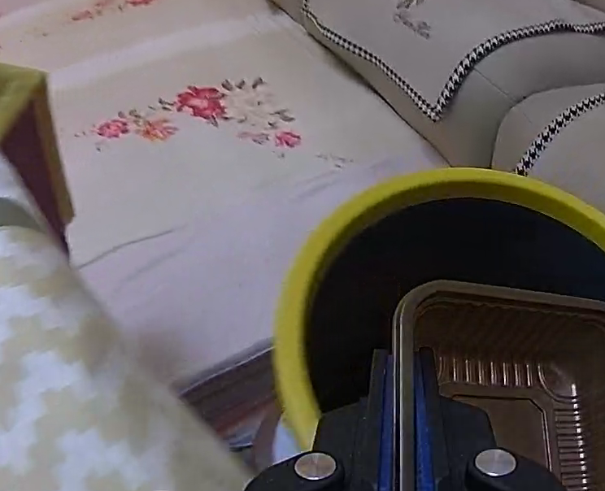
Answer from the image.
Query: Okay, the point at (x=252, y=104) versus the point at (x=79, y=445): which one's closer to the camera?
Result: point at (x=79, y=445)
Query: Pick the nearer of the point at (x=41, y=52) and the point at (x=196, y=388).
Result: point at (x=196, y=388)
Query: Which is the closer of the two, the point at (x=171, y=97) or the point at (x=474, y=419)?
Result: point at (x=474, y=419)
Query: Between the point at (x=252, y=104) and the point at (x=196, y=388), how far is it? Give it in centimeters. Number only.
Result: 67.0
